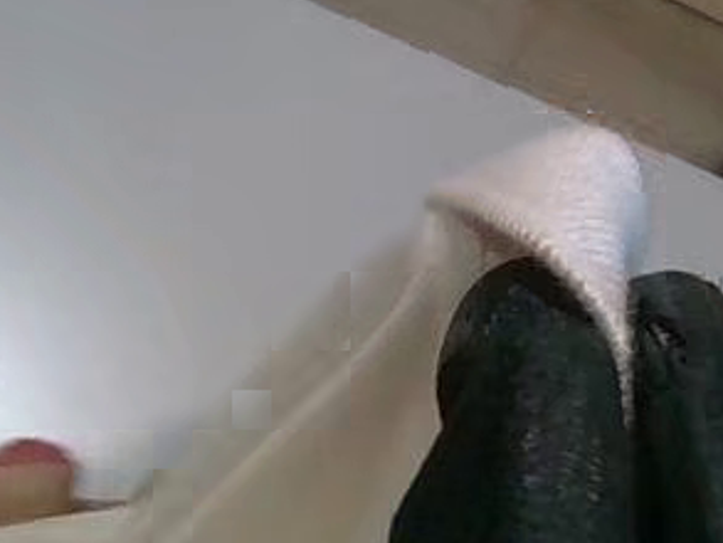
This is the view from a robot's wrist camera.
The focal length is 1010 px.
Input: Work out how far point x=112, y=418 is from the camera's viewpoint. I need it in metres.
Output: About 0.304 metres
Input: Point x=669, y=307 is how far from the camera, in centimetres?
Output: About 7.7 centimetres
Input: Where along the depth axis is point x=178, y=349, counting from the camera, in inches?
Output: About 13.1 inches
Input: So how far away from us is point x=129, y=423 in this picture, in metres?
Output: About 0.304 metres
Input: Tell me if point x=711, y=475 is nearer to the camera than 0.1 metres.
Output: Yes
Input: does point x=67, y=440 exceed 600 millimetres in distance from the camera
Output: No
